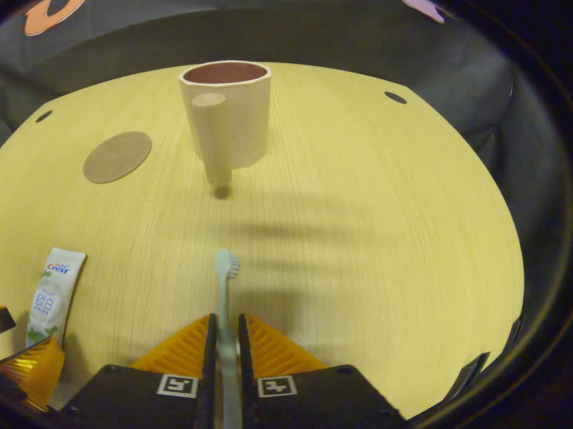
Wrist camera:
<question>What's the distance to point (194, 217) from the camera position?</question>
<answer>173 mm or so.</answer>
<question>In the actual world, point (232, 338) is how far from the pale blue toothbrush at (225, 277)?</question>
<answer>50 mm</answer>
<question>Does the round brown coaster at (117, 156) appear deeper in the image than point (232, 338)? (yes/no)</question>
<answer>Yes.</answer>
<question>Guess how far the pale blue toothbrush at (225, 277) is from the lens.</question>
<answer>Estimated at 147 mm.</answer>
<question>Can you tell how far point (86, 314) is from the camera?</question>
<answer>Estimated at 107 mm.</answer>
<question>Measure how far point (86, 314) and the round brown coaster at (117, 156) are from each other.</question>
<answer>Somewhere around 196 mm.</answer>
